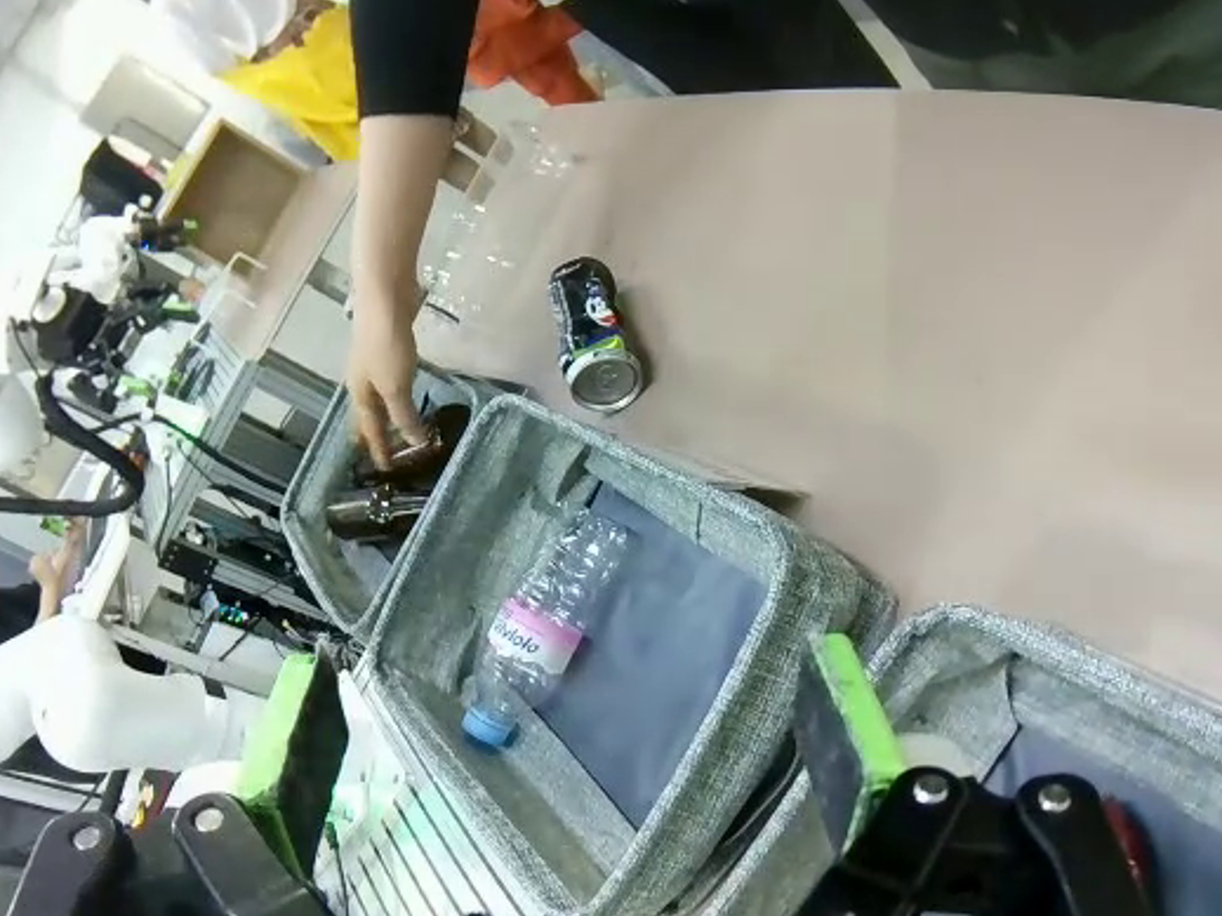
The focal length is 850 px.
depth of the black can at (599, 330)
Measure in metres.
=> Approximately 0.64 m.
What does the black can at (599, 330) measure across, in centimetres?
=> Approximately 5 cm.
